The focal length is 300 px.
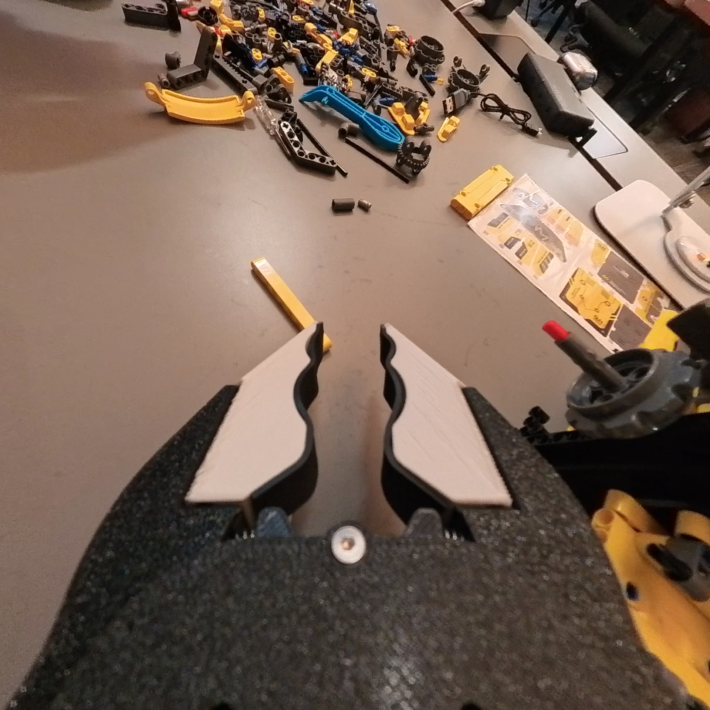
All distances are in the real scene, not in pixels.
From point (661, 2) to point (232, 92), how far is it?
5.850 ft

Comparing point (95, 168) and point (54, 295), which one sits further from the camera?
point (95, 168)

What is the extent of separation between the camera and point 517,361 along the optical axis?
21.4cm

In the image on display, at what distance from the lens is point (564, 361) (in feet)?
0.741

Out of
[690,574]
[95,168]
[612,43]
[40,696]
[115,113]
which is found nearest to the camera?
[40,696]

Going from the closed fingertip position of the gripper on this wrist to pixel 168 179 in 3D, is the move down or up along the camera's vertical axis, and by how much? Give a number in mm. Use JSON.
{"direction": "up", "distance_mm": 99}

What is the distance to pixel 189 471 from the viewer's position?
0.223ft

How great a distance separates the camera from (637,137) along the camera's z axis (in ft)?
1.438

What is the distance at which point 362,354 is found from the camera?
183 millimetres

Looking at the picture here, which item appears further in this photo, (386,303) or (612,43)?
(612,43)

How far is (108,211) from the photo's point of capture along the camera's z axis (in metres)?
0.174

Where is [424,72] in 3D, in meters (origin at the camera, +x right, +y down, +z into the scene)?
(0.079, -0.319, 0.336)

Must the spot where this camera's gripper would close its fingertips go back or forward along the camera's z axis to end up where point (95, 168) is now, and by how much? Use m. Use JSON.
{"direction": "forward", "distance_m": 0.029}

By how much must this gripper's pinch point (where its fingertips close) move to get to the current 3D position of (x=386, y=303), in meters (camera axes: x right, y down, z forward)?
(0.021, -0.020, 0.050)

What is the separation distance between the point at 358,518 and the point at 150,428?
108 mm

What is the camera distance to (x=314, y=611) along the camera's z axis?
1.74 inches

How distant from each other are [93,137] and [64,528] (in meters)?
0.226

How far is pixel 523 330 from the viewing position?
0.228m

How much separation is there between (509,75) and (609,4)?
1455 millimetres

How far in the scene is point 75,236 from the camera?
163mm

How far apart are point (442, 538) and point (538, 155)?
1.420 feet

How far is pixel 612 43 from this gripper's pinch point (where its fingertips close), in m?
2.101

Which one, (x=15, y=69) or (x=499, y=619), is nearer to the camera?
(x=499, y=619)

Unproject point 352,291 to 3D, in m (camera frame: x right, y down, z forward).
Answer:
(-0.002, -0.043, 0.199)

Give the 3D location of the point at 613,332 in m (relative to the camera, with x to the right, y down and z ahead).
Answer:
(0.221, -0.019, 0.254)

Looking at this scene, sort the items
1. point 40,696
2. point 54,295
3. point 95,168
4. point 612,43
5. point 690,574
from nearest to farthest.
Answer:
point 40,696 < point 690,574 < point 54,295 < point 95,168 < point 612,43

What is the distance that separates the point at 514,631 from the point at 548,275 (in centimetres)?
28.5
